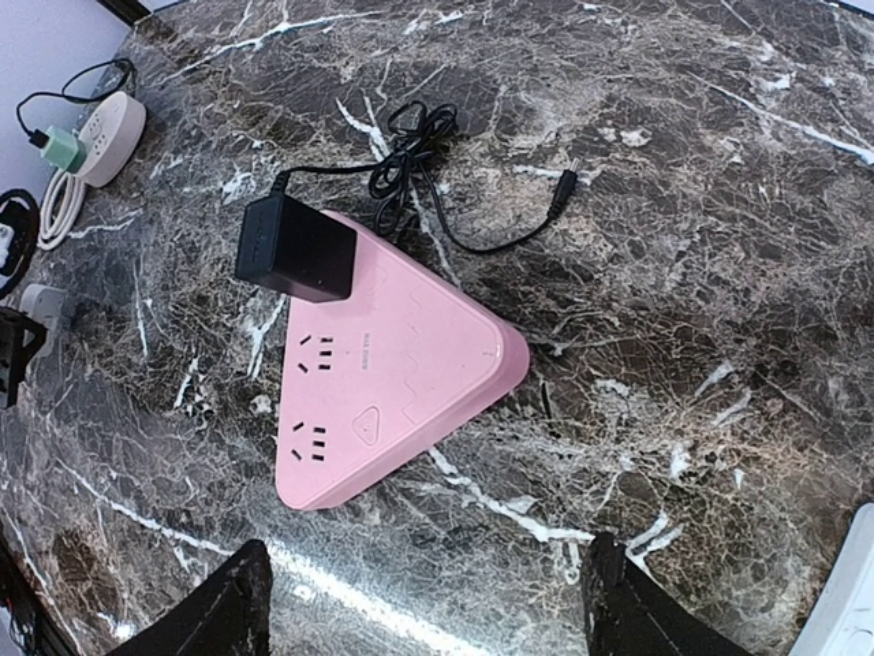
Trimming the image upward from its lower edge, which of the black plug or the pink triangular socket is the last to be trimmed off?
The black plug
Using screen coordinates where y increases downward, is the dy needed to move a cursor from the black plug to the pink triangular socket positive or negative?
Positive
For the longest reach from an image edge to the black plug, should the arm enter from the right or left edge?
Right
